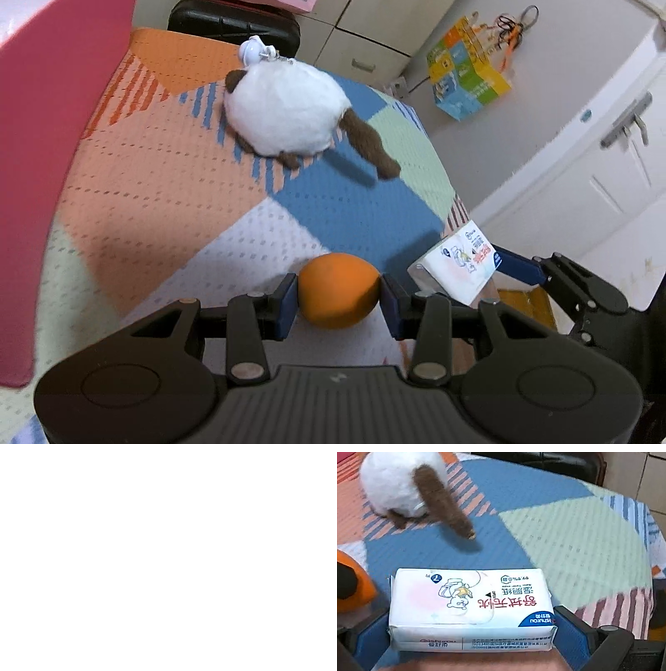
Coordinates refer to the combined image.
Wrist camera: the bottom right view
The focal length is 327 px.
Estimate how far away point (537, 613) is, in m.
0.133
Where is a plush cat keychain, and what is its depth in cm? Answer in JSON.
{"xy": [406, 482], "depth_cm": 24.1}
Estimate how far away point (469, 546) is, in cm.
25.0
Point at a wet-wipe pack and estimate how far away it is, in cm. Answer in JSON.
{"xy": [472, 608], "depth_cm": 13.5}
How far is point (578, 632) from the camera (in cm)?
10.9
